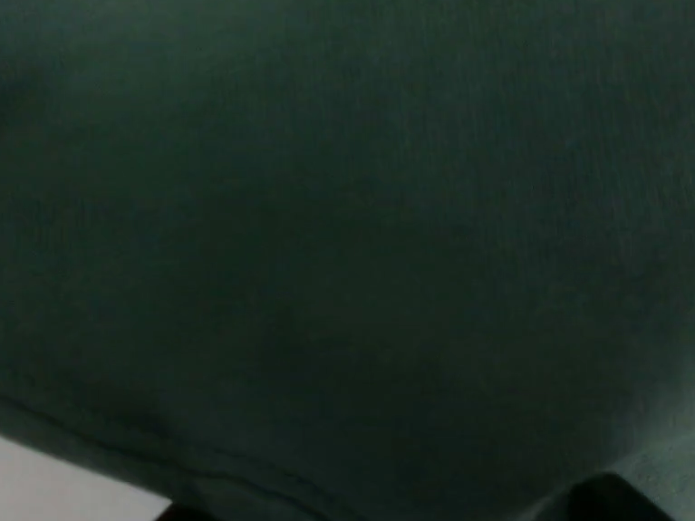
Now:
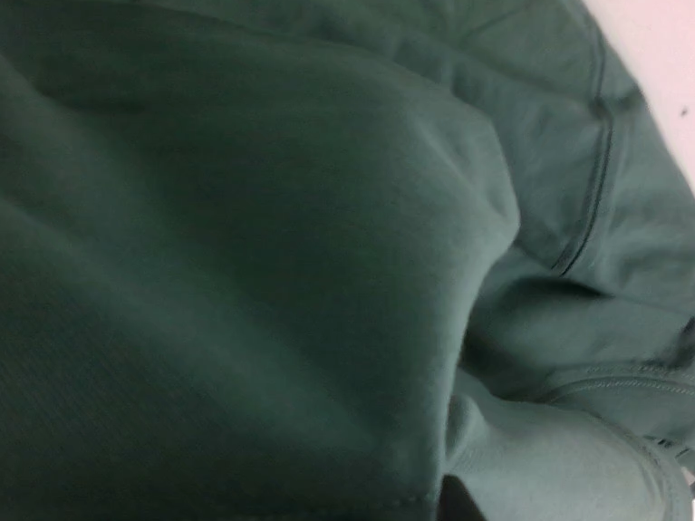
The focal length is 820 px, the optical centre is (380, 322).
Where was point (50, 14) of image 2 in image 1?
out of view
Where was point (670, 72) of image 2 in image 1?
out of view
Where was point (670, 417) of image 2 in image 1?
out of view
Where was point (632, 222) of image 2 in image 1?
out of view
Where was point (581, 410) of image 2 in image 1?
out of view
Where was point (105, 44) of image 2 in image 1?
out of view
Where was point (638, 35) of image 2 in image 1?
out of view
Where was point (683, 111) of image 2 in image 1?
out of view
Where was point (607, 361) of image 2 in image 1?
out of view
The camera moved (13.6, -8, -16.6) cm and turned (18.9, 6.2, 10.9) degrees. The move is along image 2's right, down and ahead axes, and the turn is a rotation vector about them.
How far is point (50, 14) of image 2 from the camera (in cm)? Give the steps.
Same point in image 1: out of view, so can't triangulate
Estimated depth ≈ 25.9 cm
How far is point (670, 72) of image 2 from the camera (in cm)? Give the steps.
Same point in image 1: out of view, so can't triangulate
Estimated depth ≈ 33.2 cm
